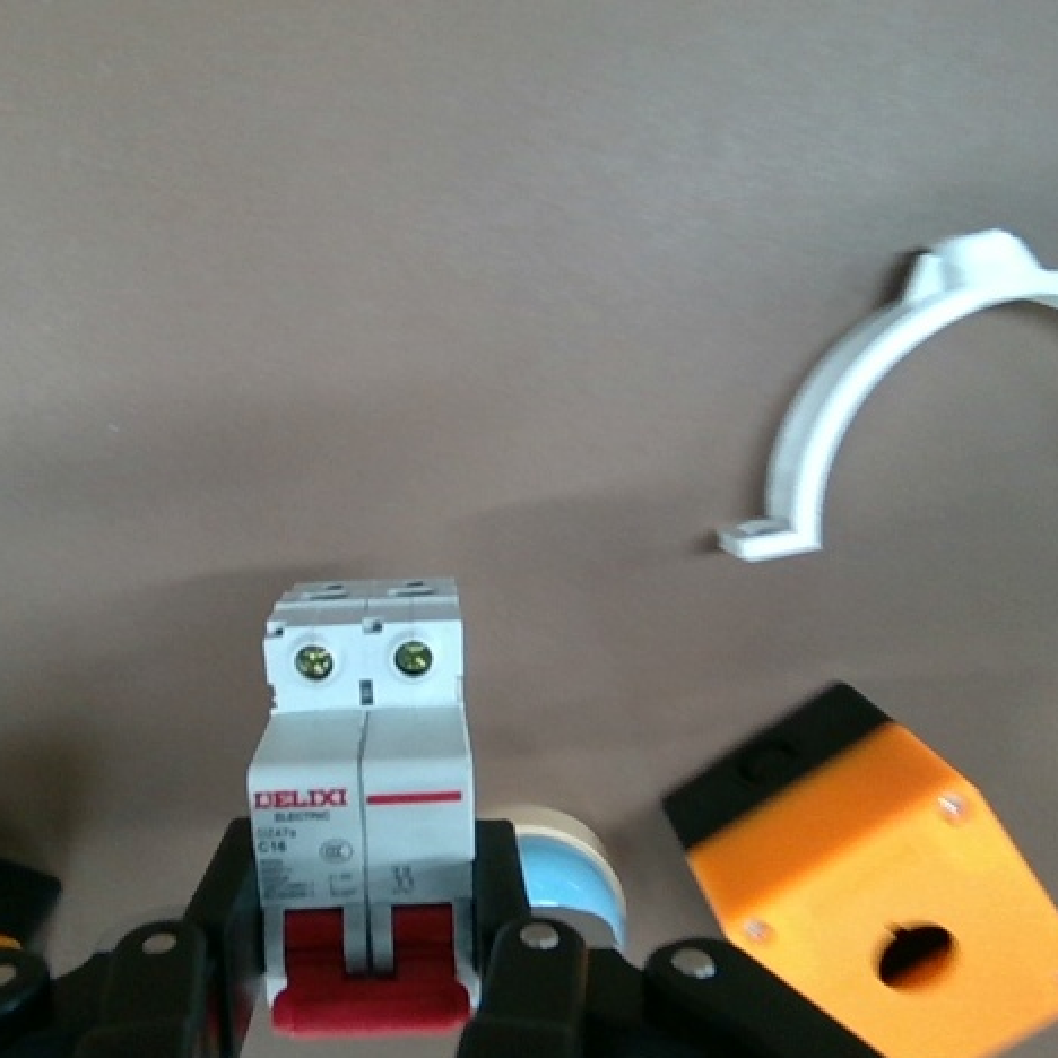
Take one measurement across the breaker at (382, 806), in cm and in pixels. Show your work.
Real size ≈ 3.6 cm
Edge pixels: (250, 813), (474, 802)
Apparent size = √((474 − 250)² + (813 − 802)²) = 224 px
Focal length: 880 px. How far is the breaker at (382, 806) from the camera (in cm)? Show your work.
Depth = focal length × real size ÷ apparent size = 880 × 3.6 ÷ 224 = 14.1 cm
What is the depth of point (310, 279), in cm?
24.1
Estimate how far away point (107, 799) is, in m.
0.280
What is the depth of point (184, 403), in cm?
24.9
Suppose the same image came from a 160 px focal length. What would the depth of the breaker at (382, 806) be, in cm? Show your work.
Depth = focal length × real size ÷ apparent size = 160 × 3.6 ÷ 224 = 2.6 cm
